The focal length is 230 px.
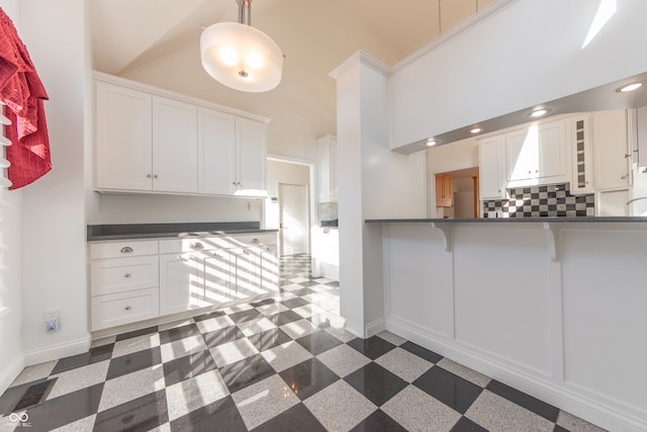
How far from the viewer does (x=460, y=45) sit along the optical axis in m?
1.58

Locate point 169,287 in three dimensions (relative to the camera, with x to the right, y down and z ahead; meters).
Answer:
(-1.50, 0.70, 2.24)

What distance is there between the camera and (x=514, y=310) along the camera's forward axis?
1.36 m

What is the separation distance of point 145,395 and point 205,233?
145 centimetres

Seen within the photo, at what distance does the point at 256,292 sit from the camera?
279 cm

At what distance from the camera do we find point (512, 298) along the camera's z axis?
4.51ft

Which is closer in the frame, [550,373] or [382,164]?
[550,373]

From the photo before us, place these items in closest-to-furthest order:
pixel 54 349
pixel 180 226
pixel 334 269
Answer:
pixel 54 349
pixel 180 226
pixel 334 269

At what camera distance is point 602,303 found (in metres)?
1.10

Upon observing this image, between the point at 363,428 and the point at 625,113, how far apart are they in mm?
3641

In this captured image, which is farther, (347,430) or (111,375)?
(111,375)

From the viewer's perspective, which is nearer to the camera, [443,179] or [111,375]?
[111,375]

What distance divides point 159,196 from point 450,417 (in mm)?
3287

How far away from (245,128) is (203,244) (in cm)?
155

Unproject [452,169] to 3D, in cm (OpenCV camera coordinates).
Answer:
(198, -71, 352)

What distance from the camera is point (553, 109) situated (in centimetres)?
133

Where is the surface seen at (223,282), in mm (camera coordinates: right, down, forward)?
(-1110, 744, 2557)

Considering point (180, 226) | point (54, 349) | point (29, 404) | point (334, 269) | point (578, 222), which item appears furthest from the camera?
point (334, 269)

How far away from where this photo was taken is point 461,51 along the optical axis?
5.19ft

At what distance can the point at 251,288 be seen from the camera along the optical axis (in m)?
2.76

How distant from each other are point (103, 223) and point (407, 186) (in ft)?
10.5

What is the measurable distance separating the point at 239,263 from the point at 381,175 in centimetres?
187

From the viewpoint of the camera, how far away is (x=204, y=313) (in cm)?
249
